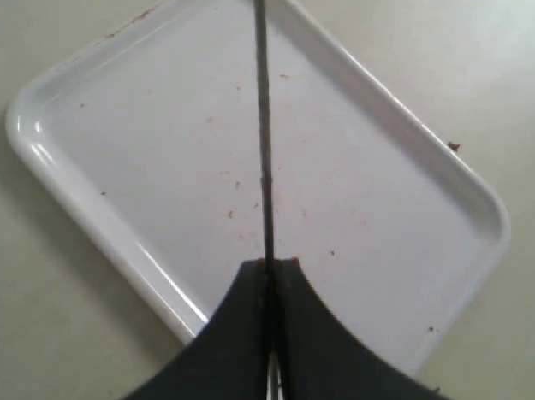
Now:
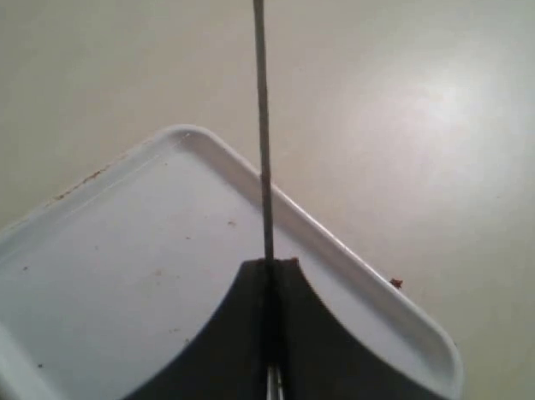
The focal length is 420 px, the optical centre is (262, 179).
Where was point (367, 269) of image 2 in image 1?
[425, 131]
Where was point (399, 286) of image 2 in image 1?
[455, 150]
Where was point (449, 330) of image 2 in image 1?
[503, 196]
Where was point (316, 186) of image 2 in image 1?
[378, 41]
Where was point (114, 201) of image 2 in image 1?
[164, 44]
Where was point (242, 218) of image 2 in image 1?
[296, 71]
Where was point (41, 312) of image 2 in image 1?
[100, 147]
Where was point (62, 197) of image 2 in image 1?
[112, 35]
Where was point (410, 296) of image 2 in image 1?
[467, 162]
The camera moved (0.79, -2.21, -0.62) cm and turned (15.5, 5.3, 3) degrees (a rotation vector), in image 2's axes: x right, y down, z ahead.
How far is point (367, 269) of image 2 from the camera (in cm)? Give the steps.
Same point in image 1: (425, 131)
Lens distortion: small
Corrected for the turn = (425, 131) rotated by (-15.5, -5.3, -3) degrees = (382, 238)
Disparity in y = 238 - 269 = -31 px
Pixels from centre = 238 - 179 = 59 px
Depth = (focal length × move down - pixels from centre × move ahead) / disparity = (420 × (-2.21) - 59 × (-0.62)) / (-31) = (-928.2 - (-36.58)) / (-31) = -891.62 / (-31) = 28.8 cm
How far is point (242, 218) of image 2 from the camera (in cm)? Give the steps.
Same point in image 1: (296, 71)
Lens distortion: small
Corrected for the turn = (296, 71) rotated by (-15.5, -5.3, -3) degrees = (254, 187)
Disparity in y = 187 - 218 = -31 px
Pixels from centre = 187 - 179 = 8 px
Depth = (focal length × move down - pixels from centre × move ahead) / disparity = (420 × (-2.21) - 8 × (-0.62)) / (-31) = (-928.2 - (-4.96)) / (-31) = -923.24 / (-31) = 29.8 cm
